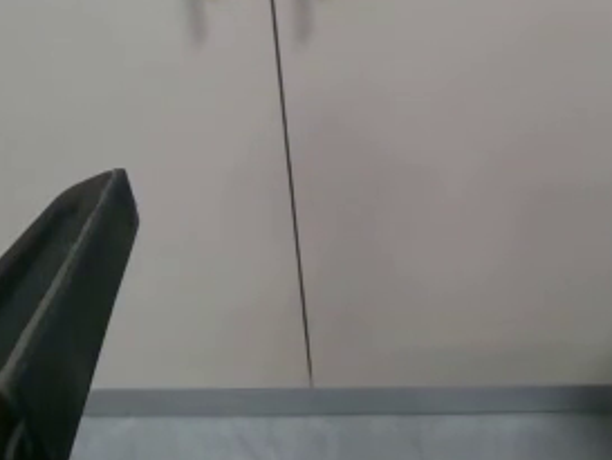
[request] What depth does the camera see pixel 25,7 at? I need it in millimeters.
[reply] approx. 573 millimeters
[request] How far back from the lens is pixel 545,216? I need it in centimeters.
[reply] approx. 66.2 centimeters
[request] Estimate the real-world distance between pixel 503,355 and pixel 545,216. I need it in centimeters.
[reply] approx. 18.6 centimeters
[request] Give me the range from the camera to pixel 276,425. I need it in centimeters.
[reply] approx. 89.8 centimeters
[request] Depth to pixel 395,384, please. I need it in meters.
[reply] approx. 0.813 meters
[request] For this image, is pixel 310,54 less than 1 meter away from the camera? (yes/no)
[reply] yes
